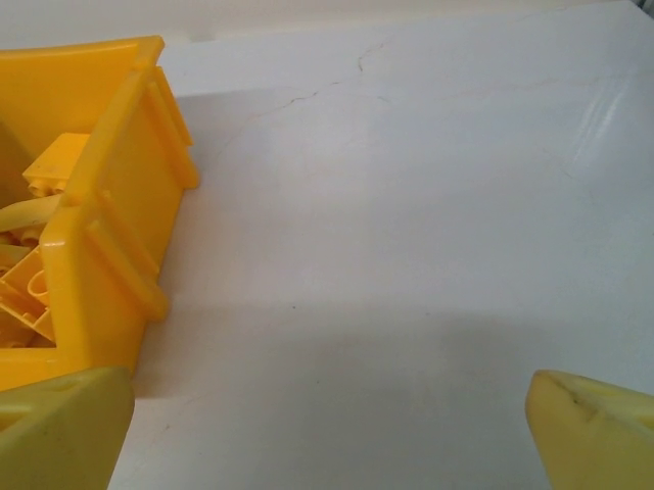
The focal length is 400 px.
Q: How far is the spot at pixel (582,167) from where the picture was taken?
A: 226mm.
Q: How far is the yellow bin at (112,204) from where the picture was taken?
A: 146mm.
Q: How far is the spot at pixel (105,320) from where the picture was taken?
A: 143mm.
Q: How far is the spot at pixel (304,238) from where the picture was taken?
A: 212mm.
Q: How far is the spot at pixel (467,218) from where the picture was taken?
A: 211mm.
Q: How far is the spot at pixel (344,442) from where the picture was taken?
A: 148mm.
